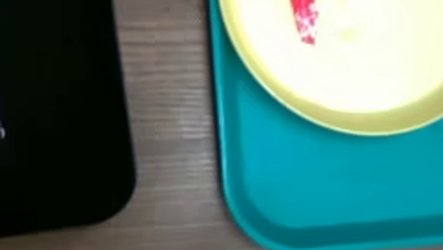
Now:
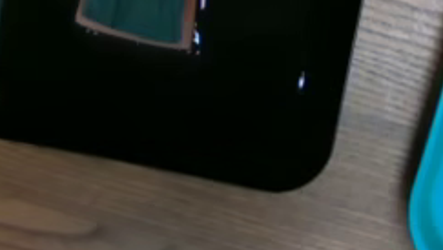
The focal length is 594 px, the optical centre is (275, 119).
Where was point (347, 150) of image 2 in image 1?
[163, 174]
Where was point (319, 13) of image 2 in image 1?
[100, 71]
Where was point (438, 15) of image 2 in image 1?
[198, 43]
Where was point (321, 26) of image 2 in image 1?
[105, 81]
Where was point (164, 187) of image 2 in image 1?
out of view
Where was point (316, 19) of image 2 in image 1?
[99, 77]
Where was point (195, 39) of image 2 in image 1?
out of view
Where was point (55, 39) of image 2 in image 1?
out of view
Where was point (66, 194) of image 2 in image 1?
out of view
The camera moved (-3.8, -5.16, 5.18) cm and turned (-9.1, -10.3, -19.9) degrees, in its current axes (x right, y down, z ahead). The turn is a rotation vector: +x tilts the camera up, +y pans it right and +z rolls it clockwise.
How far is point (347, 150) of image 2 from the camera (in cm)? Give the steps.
In image 1: (163, 174)
Lens distortion: small
Corrected for the turn = (163, 174) rotated by (9.1, 10.3, 19.9) degrees = (273, 58)
Disparity in y = 58 - 150 = -92 px
Pixels from centre = 58 - 119 = -61 px
Depth = (focal length × move down - pixels from centre × move ahead) / disparity = (594 × (-5.16) - (-61) × 5.18) / (-92) = (-3065.04 - (-315.98)) / (-92) = -2749.06 / (-92) = 29.9 cm
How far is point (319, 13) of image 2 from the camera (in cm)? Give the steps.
In image 1: (100, 71)
Lens distortion: small
Corrected for the turn = (100, 71) rotated by (9.1, 10.3, 19.9) degrees = (248, -60)
Disparity in y = -60 - 13 = -73 px
Pixels from centre = -60 - 119 = -179 px
Depth = (focal length × move down - pixels from centre × move ahead) / disparity = (594 × (-5.16) - (-179) × 5.18) / (-73) = (-3065.04 - (-927.22)) / (-73) = -2137.82 / (-73) = 29.3 cm
